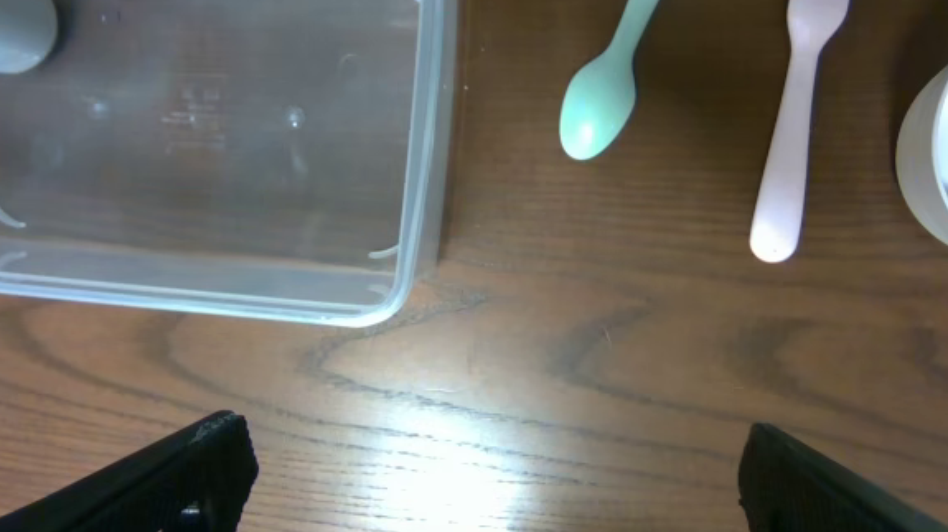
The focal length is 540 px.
Question: Which way is the pink fork at pixel 785,137 from the fingertips, left or right, and how far, in mm? No need to be exact. Format: JSON Count right as positive.
Answer: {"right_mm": 143}

Question: Which way is the container at pixel 213,137 from the fingertips, left or right, and how far, in mm? No need to be exact. Format: JSON Positive means right.
Answer: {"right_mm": -155}

Question: In the image, to point at the container at pixel 213,137, up or down for the end effector? Format: JSON
Answer: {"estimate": "up"}

